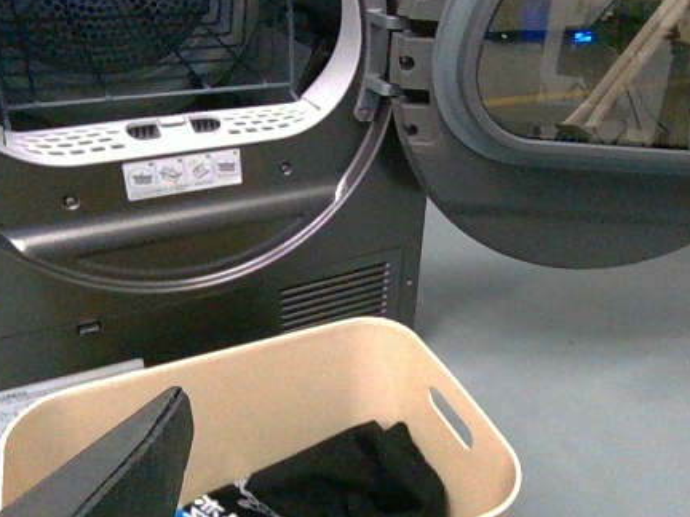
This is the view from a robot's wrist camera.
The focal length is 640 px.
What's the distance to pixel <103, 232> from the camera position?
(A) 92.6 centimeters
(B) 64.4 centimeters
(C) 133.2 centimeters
B
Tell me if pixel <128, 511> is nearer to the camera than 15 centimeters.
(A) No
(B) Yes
B
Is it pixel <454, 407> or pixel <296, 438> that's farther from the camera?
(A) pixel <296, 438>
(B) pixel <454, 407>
A
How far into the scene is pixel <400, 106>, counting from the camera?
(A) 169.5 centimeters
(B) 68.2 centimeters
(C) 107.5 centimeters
B
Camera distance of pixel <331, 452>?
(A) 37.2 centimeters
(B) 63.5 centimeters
B
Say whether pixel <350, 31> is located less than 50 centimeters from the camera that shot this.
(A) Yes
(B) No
B
